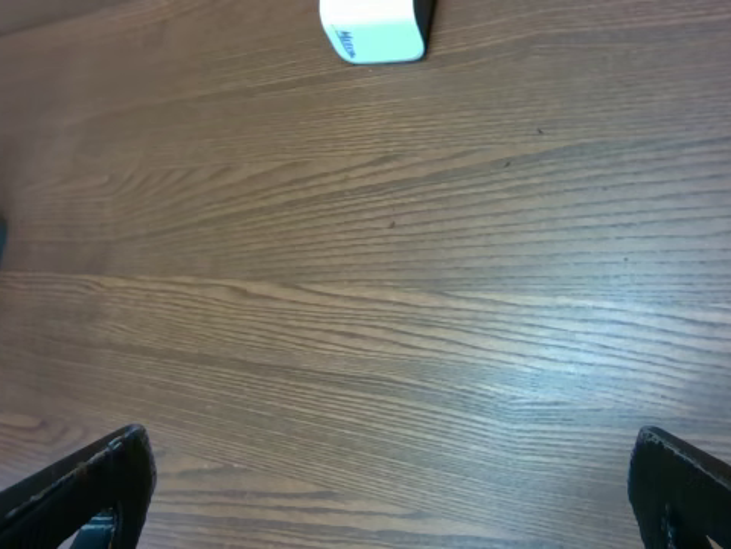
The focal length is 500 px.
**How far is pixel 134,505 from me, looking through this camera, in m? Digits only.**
0.092

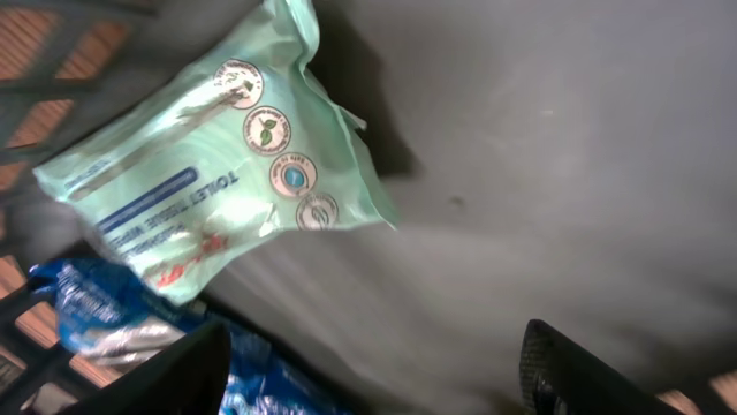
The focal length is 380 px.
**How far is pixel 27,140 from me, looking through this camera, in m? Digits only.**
0.128

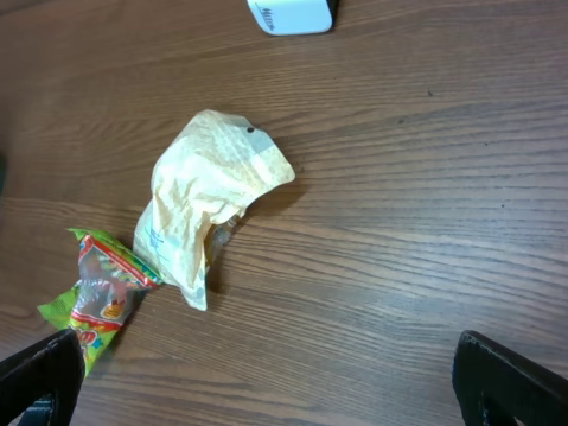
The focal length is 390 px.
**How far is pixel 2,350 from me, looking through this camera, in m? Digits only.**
0.539

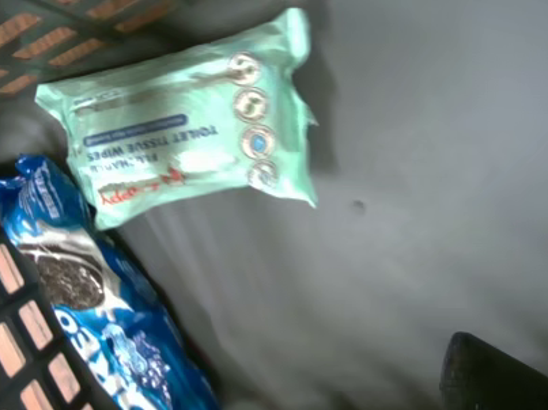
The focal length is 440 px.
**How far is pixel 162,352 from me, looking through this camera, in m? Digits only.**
0.223

